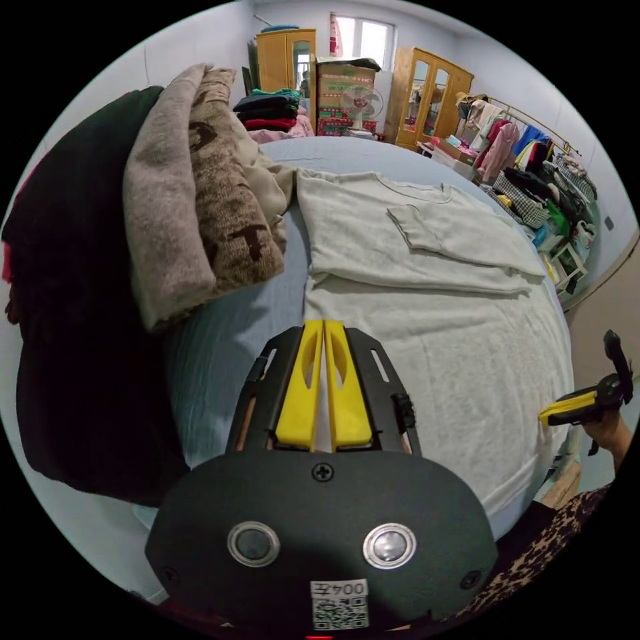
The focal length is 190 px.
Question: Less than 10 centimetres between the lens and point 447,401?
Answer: No

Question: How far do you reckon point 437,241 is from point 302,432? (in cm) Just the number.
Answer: 32.6

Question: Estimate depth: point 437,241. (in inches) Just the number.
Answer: 10.0

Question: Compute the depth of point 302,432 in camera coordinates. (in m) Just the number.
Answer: 0.062

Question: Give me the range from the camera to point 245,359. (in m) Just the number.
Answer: 0.201

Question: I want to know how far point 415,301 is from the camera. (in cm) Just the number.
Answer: 22.5

